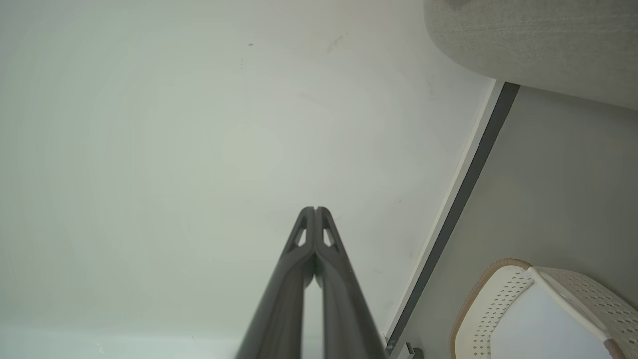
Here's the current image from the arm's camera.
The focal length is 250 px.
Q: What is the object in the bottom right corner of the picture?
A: A white basket with small holes
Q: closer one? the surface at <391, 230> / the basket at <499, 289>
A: basket at <499, 289>
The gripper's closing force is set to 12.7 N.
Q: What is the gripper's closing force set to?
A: The gripper's closing force is set to 12.7 N.
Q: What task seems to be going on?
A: No clear task can be seen, as the gripper is closed and is not visibly handling anything.
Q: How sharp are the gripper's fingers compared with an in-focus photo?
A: The gripper's fingers look soft and somewhat blurred, especially toward the bottom of the picture.
